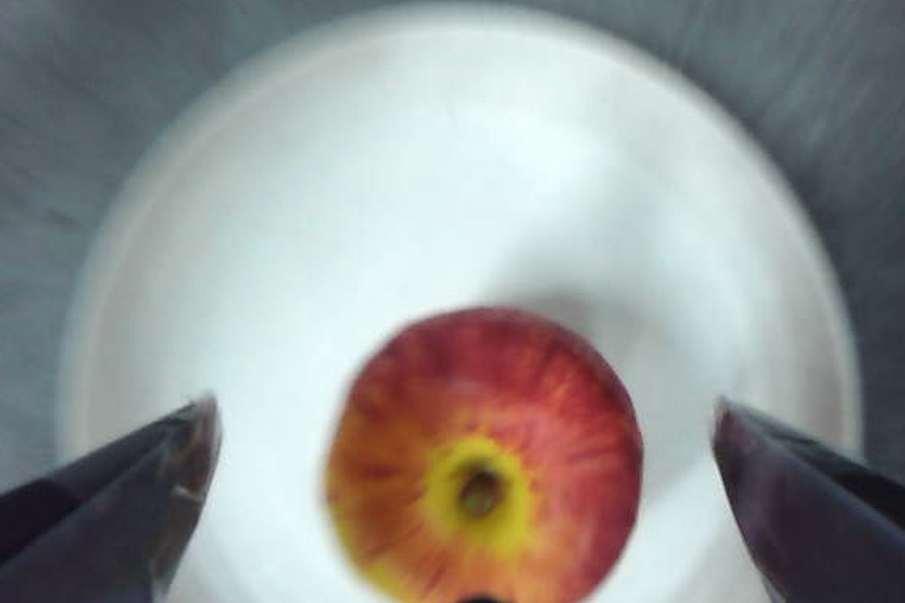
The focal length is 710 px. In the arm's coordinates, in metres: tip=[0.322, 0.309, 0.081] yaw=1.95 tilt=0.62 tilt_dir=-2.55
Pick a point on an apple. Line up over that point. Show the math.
Apple: at (484, 462)
Going straight down, the gripper lands at: (470, 415)
Error right in the image ≈ 0.002 m
Error up in the image ≈ -0.009 m
Image right, in the arm's axes = (cos(yaw), sin(yaw)) = (cos(1.95), sin(1.95)) = (-0.370, 0.929)
Image up, in the arm's axes = (-sin(yaw), cos(yaw)) = (-0.929, -0.370)
Move = error right × image right + error up × image up = 0.002 × (-0.370, 0.929) + (-0.009) × (-0.929, -0.370) = (0.008, 0.005) m
Goal = tip + move = (0.322, 0.309) + (0.008, 0.005) = (0.330, 0.314) m
Distance to move = √(0.008² + 0.005²) = 0.009 m
Lined up before the move (within 0.02 m)? 0.009 < 0.02, so yes
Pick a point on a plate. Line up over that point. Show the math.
Plate: at (412, 162)
Going straight down, the gripper lands at: (470, 415)
Error right in the image ≈ -0.025 m
Error up in the image ≈ 0.072 m
Image right, in the arm's axes = (cos(yaw), sin(yaw)) = (cos(1.95), sin(1.95)) = (-0.370, 0.929)
Image up, in the arm's axes = (-sin(yaw), cos(yaw)) = (-0.929, -0.370)
Move = error right × image right + error up × image up = -0.025 × (-0.370, 0.929) + 0.072 × (-0.929, -0.370) = (-0.058, -0.050) m
Goal = tip + move = (0.322, 0.309) + (-0.058, -0.050) = (0.264, 0.259) m
Distance to move = √((-0.058)² + (-0.050)²) = 0.077 m
Lined up before the move (within 0.02 m)? 0.077 ≥ 0.02, so no
